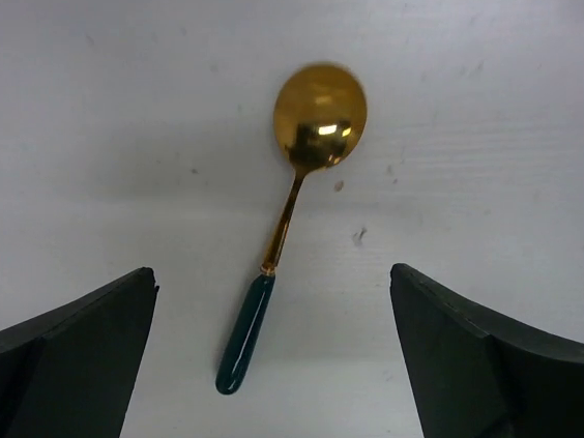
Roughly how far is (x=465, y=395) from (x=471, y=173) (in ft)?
0.401

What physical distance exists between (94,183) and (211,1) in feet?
0.327

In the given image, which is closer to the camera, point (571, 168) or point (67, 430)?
point (67, 430)

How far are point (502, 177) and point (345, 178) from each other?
2.78 inches

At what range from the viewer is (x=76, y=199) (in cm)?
19.9

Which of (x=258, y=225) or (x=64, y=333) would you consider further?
(x=258, y=225)

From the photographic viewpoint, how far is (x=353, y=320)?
214 mm

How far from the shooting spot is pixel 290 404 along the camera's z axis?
23.4 cm

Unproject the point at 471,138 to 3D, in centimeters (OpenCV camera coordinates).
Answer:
(7.9, -3.5, 18.0)

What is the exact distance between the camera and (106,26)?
0.172 m

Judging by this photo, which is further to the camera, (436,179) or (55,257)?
(55,257)

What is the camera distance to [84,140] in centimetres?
18.9

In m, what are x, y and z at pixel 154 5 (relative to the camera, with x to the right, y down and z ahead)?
(-0.057, -0.088, 0.168)

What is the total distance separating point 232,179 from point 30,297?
0.438ft

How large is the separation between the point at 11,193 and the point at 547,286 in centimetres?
26.9

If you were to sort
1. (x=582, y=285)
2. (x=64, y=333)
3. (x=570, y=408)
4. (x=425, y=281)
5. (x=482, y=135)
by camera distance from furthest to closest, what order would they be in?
(x=582, y=285)
(x=482, y=135)
(x=425, y=281)
(x=64, y=333)
(x=570, y=408)

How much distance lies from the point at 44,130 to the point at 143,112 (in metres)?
0.050

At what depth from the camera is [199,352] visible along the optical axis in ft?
0.740

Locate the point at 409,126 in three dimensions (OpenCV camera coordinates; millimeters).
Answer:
(51, -40, 179)

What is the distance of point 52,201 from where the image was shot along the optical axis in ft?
0.656

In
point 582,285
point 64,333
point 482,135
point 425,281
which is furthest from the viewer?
point 582,285

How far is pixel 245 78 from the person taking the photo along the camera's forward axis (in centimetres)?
17.6

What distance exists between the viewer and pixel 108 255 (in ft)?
0.683
